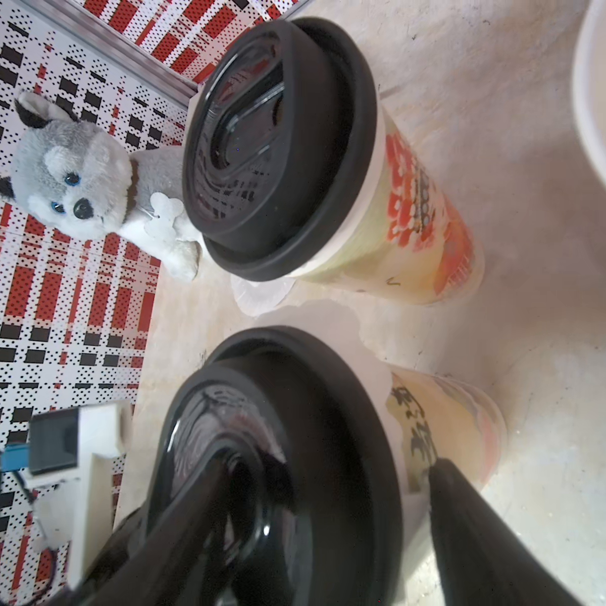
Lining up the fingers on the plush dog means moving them 253 mm to the left and 22 mm up.
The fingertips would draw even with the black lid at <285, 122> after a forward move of 39 mm.
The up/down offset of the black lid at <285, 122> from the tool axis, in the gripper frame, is 86 mm up.
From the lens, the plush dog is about 362 mm away.
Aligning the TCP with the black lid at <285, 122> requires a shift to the left.
